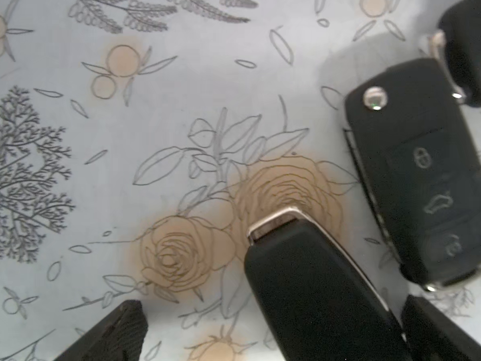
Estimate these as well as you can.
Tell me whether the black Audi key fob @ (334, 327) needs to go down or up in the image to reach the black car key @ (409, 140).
up
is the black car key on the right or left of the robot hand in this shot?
right
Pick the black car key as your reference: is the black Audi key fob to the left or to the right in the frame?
left
